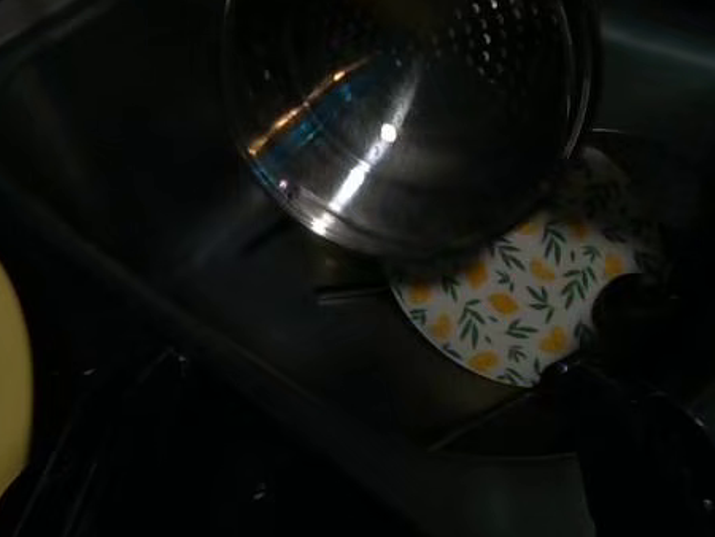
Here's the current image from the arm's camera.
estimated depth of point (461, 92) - 30.2 cm
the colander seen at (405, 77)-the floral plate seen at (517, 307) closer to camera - the colander
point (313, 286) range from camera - 44.7 cm
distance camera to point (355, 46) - 30.7 cm
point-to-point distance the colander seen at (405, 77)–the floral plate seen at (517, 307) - 15.9 cm
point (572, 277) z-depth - 40.2 cm
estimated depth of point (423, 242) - 30.1 cm
